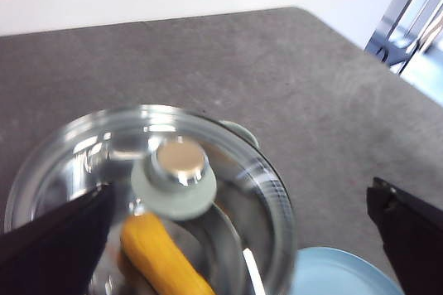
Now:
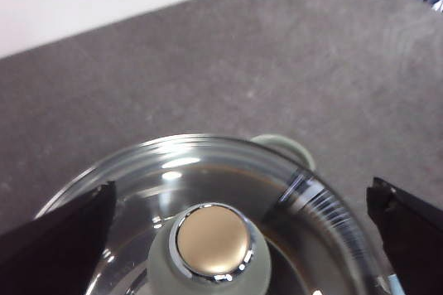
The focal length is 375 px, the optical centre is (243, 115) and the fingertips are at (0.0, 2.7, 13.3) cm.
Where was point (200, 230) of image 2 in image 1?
[173, 154]
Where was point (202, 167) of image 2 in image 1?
[176, 134]
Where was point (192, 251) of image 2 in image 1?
[167, 162]
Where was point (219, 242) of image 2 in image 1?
[184, 162]
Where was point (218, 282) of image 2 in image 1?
[179, 184]
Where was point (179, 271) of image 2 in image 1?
[156, 174]
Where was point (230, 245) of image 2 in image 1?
[191, 165]
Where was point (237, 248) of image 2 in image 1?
[195, 166]
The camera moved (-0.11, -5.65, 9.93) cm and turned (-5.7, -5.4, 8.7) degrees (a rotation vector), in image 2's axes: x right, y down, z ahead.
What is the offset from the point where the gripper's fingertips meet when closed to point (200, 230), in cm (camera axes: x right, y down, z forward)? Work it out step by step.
Match in image 1: (173, 154)
Lens distortion: small
Corrected for the turn = (173, 154) rotated by (5.7, 5.4, -8.7) degrees = (213, 124)
Parallax in y = 124 - 230 = -106 px
Pixels from centre = 124 - 115 = 9 px
Depth = (focal length * move down - pixels from centre * move ahead) / parallax = (375 * (-5.65) - 9 * 9.93) / (-106) = (-2118.75 - 89.37) / (-106) = -2208.12 / (-106) = 20.8 cm
Right of the camera = (x - centre x) * depth / focal length = (200 - 243) * 20.8 / 375 = -2.4 cm
Down from the camera = (y - centre y) * depth / focal length = (230 - 115) * 20.8 / 375 = 6.4 cm
From the fingertips = (right, down, depth) - fingertips = (-2.4, 6.4, 20.8) - (0.0, 2.7, 13.3) = (-2.4, 3.7, 7.5) cm
Between the fingers? no
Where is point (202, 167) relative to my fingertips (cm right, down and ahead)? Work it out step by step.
Match in image 1: (176, 134)
Lens distortion: small
Corrected for the turn = (176, 134) rotated by (5.7, 5.4, -8.7) degrees = (213, 104)
Parallax in y = 104 - 167 = -63 px
Pixels from centre = 104 - 115 = -11 px
Depth = (focal length * move down - pixels from centre * move ahead) / parallax = (375 * (-5.65) - (-11) * 9.93) / (-63) = (-2118.75 - (-109.23)) / (-63) = -2009.52 / (-63) = 31.9 cm
Right of the camera = (x - centre x) * depth / focal length = (202 - 243) * 31.9 / 375 = -3.5 cm
Down from the camera = (y - centre y) * depth / focal length = (167 - 115) * 31.9 / 375 = 4.4 cm
From the fingertips = (right, down, depth) - fingertips = (-3.5, 4.4, 31.9) - (0.0, 2.7, 13.3) = (-3.5, 1.7, 18.6) cm
Between the fingers? no
